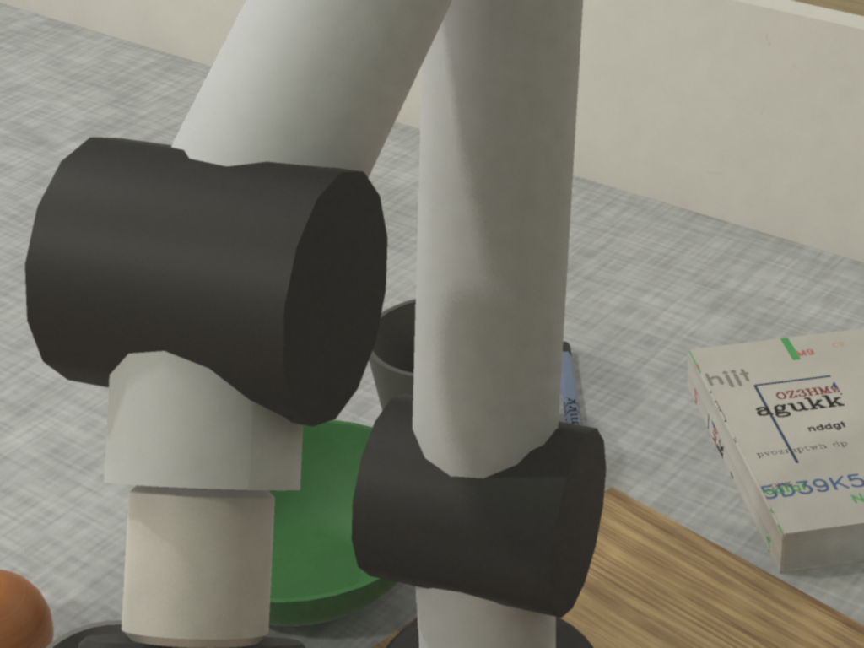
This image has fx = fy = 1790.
As for the spot at x=833, y=433 and the spot at x=238, y=559, the farther away is the spot at x=833, y=433.
Between the spot at x=116, y=55 and the spot at x=243, y=405, the lens is nearest to the spot at x=243, y=405.
Measured in 3D, the distance from the spot at x=336, y=539 to the spot at x=238, y=559 is 43.8 cm.
The spot at x=207, y=311 has a depth from the camera of 55.8 cm.
The estimated depth of the spot at x=336, y=539 from the camera is 101.4 cm.
As the crow flies, the spot at x=218, y=522 to the spot at x=243, y=405 is 3.9 cm.
The distance separating the spot at x=116, y=55 and the spot at x=207, y=311 is roughly 111.5 cm.
In camera coordinates, the spot at x=218, y=522 has a depth of 57.5 cm.
